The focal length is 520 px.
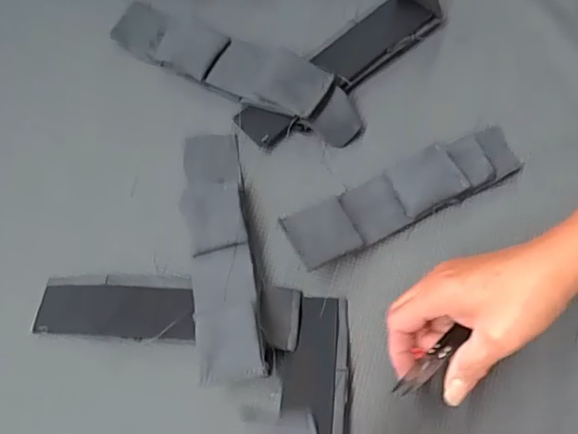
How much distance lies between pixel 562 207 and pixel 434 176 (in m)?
0.110

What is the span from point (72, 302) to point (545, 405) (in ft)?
1.199

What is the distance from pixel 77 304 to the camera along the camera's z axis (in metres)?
0.410

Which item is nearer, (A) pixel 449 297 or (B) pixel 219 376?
(A) pixel 449 297

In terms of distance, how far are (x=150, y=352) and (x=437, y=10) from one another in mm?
368

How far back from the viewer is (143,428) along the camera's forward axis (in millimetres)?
413

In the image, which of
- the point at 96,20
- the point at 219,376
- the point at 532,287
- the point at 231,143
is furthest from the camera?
the point at 96,20

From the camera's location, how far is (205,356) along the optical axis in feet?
1.181

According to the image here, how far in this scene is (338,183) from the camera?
1.417 feet

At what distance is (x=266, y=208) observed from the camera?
0.432 metres

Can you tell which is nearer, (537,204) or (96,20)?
(537,204)

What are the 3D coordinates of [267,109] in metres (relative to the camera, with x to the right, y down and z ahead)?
(-0.018, -0.087, 0.425)

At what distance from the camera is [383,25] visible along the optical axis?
17.09 inches

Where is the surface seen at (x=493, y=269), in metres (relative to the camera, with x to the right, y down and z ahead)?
(0.120, 0.031, 0.300)

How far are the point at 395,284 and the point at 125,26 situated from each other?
1.102 feet

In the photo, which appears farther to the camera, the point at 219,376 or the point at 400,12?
the point at 400,12

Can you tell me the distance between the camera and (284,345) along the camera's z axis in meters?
0.383

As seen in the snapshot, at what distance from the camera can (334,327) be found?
393mm

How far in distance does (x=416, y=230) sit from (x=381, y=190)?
43 mm

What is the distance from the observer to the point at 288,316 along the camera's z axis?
39.5 cm

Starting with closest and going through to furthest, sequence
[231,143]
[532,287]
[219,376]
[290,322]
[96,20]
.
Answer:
[532,287] < [219,376] < [290,322] < [231,143] < [96,20]

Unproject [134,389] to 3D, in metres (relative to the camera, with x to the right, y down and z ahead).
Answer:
(-0.121, 0.136, 0.420)

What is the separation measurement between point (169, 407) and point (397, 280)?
20.6 cm
